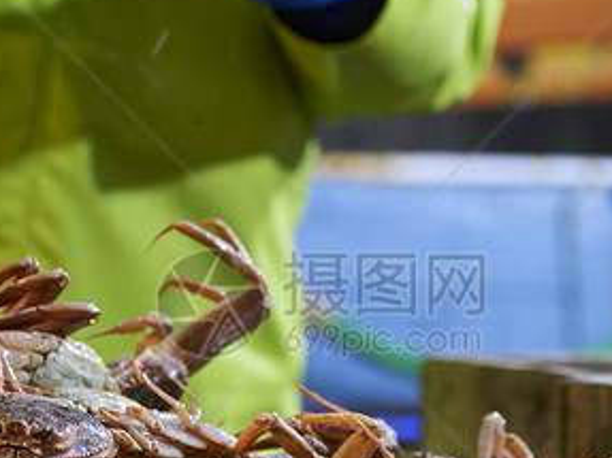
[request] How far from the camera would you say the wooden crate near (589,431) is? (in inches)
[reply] 48.9 inches from the camera.
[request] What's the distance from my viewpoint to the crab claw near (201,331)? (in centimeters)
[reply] The depth is 118.9 centimeters.
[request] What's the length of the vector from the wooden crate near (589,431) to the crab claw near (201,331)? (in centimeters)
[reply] The distance is about 24.9 centimeters.
